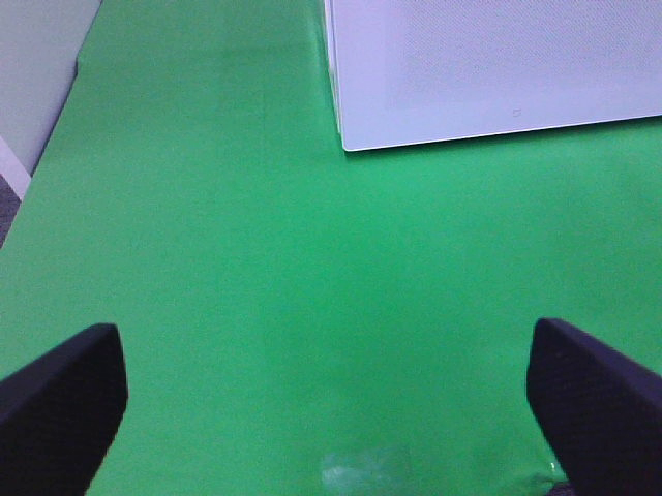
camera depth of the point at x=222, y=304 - 44.3 centimeters
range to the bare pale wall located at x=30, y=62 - 59.8 centimeters
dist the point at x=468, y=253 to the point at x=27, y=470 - 41.5 centimeters
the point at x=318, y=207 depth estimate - 50.8 centimeters
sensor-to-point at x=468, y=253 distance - 46.0 centimeters
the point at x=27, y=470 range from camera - 8.3 centimeters
